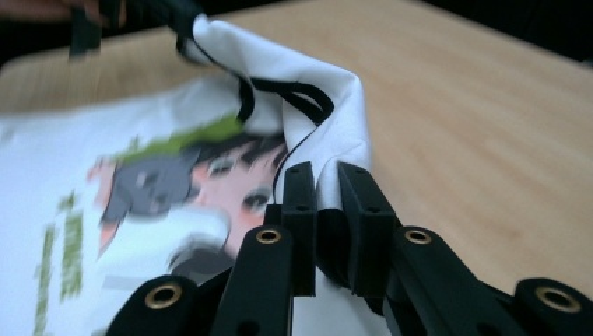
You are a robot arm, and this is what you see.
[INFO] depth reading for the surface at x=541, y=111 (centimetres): 27.9
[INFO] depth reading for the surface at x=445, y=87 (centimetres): 31.5
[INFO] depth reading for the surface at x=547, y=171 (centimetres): 22.7
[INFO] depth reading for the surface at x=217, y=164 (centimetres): 24.4
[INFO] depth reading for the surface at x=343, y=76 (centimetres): 17.6
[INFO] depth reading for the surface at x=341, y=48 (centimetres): 39.2
